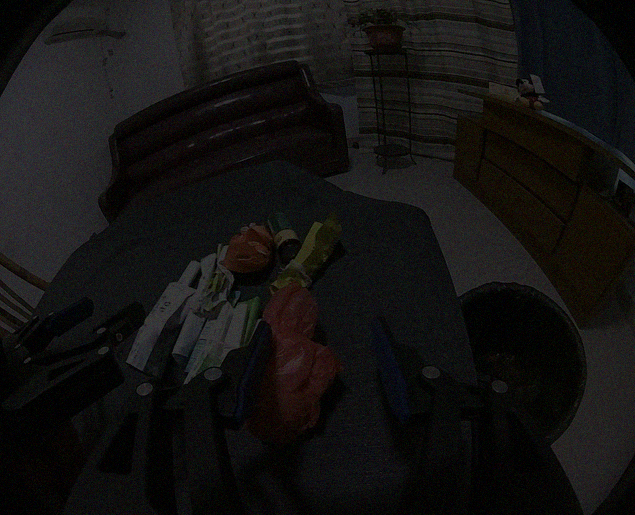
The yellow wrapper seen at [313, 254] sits 203 millimetres from the camera.
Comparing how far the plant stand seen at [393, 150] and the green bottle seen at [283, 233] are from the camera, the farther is the plant stand.
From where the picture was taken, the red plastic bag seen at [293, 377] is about 99 millimetres away.
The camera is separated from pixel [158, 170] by 1561 millimetres.
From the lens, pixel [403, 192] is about 1437 millimetres away.
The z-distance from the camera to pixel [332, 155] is 1630 millimetres.
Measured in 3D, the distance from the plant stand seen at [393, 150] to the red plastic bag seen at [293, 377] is 1920 millimetres.
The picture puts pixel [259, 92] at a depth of 1611 millimetres.
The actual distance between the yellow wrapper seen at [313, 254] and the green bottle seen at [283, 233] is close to 42 millimetres.
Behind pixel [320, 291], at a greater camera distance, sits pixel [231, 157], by 1301 millimetres.
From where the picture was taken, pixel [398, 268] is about 202 millimetres away.
